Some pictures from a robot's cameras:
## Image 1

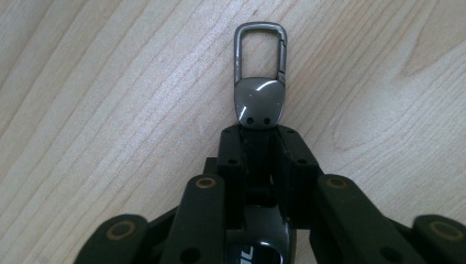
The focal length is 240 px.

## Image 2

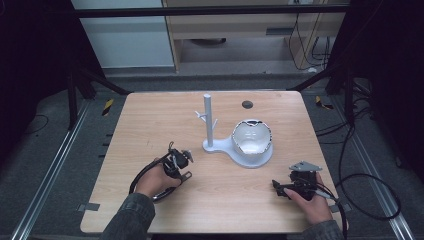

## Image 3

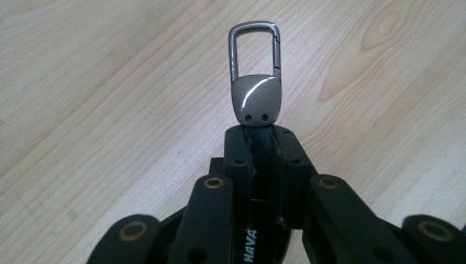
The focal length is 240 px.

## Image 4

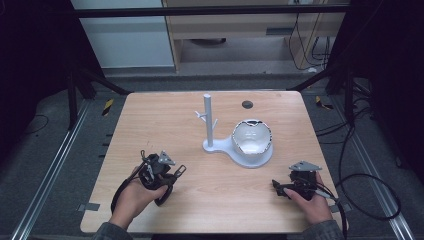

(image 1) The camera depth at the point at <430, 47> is 3.9 inches.
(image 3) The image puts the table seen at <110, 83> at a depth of 7.4 inches.
